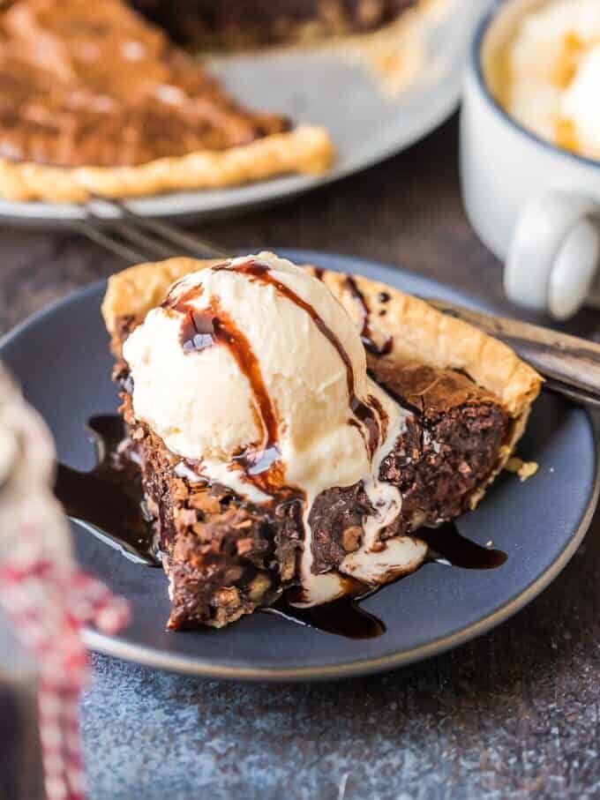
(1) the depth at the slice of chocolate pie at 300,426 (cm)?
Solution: 39.6 centimeters, roughly.
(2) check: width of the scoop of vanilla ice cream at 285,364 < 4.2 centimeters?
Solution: Nope.
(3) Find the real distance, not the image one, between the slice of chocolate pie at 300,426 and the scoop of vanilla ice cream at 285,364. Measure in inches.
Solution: I get 0.6 inches.
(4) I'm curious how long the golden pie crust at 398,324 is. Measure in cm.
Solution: My estimate is 12.2 centimeters.
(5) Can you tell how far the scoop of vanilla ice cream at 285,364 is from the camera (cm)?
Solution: It's 39.4 centimeters away.
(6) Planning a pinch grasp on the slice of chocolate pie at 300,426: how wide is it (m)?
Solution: Something like 0.098 meters.
